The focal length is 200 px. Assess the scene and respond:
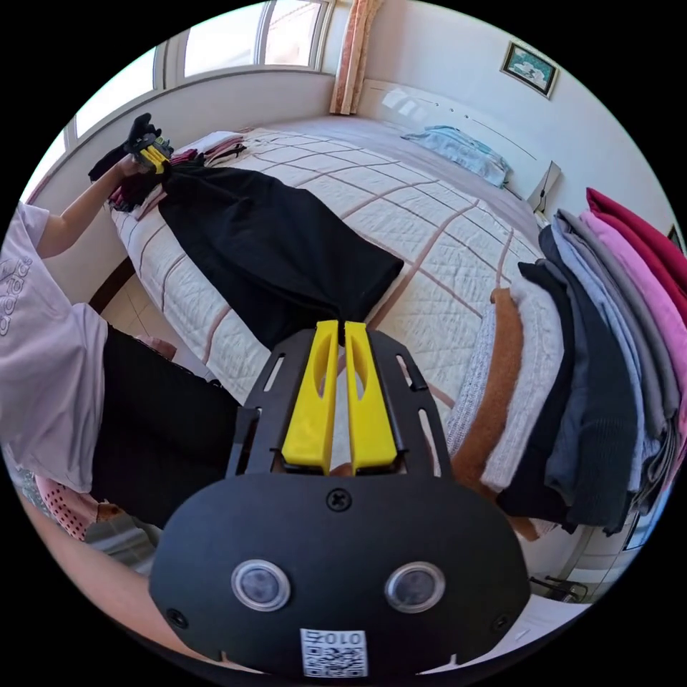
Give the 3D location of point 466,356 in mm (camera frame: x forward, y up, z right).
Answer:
(333, -10, 228)

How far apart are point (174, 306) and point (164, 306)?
64mm

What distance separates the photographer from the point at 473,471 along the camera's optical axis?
16.8 cm

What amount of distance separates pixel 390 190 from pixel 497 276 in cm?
43.6

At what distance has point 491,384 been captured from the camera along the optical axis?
0.724ft

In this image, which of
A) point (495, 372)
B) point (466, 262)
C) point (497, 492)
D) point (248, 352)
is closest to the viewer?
point (497, 492)

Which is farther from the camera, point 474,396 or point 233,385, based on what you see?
point 233,385

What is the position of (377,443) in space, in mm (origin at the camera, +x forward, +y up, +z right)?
(65, -32, 12)

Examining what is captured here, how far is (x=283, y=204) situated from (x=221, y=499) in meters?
0.496

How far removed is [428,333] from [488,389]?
14.5cm

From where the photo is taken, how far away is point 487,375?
10.06 inches

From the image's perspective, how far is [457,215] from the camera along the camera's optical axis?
21.68 inches

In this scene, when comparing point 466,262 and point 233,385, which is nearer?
point 233,385

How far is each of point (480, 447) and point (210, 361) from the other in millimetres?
438

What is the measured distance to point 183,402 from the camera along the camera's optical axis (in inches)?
12.44

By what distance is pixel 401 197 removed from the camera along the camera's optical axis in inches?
20.80

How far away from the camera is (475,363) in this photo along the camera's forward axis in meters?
0.288

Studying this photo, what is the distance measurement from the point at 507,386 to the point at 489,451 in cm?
8.1

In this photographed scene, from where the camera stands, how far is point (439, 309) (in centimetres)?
36.1

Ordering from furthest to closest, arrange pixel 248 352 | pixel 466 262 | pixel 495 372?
pixel 466 262 > pixel 248 352 > pixel 495 372

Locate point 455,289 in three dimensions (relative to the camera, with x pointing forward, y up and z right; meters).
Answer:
(0.395, 0.136, 0.247)

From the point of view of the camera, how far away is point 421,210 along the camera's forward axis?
1.669ft

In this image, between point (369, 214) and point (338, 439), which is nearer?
point (338, 439)
